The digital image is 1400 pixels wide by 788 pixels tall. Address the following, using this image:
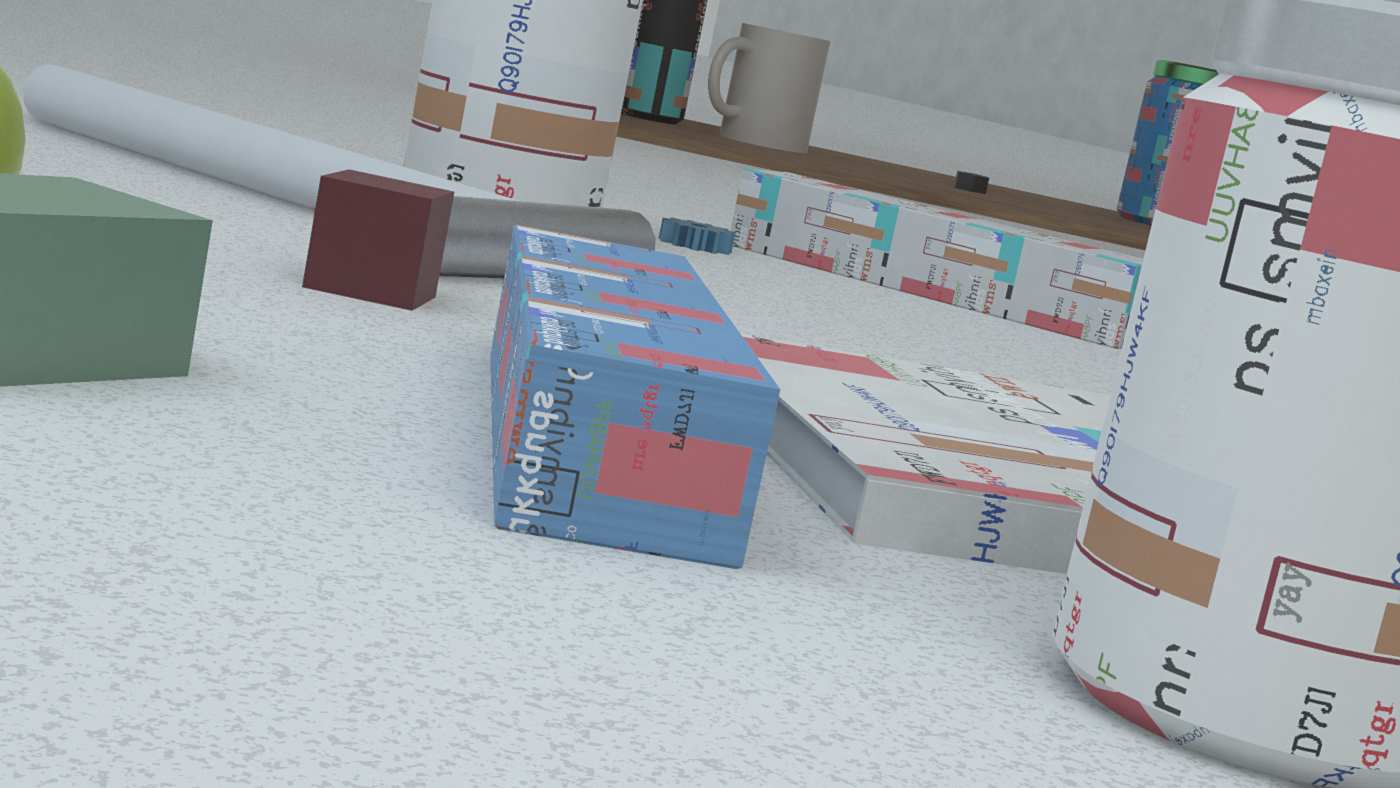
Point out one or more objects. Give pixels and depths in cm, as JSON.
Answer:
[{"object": "hammer", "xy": [302, 166], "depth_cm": 76.1}, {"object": "gear", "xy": [696, 236], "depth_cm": 90.3}]

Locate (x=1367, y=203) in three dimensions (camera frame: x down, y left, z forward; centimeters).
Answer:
(-2.9, -10.1, 30.9)

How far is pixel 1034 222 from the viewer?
1520 millimetres

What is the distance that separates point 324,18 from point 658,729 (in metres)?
2.579

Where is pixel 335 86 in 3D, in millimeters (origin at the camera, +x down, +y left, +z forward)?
(-224, 265, 1479)

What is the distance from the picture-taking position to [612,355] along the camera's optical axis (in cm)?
37.6

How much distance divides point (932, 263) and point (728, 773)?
638 mm

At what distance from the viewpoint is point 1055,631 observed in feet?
1.183

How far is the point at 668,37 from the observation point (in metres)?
1.704

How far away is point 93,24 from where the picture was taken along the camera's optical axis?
5.305 ft

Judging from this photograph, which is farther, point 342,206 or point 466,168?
point 466,168

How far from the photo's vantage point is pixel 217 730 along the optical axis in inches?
10.19

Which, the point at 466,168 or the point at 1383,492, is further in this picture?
the point at 466,168

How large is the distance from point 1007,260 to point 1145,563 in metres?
0.560

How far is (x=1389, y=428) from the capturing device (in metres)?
0.312

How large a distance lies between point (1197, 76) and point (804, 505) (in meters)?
1.308

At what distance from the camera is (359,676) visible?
0.288 m
